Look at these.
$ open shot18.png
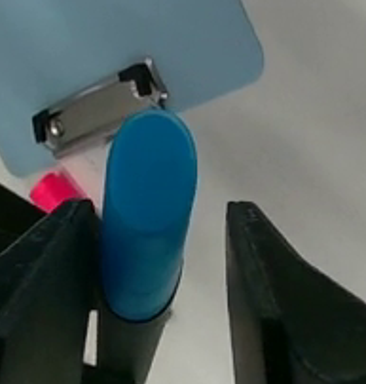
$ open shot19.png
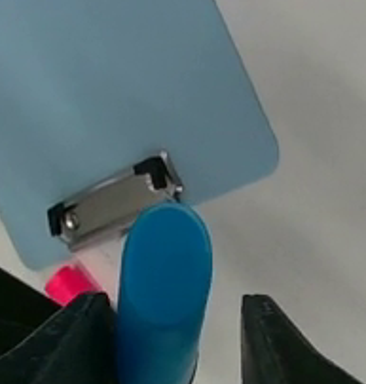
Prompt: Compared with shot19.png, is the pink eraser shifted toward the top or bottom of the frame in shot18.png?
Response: top

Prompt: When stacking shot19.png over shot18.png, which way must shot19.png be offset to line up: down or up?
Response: up

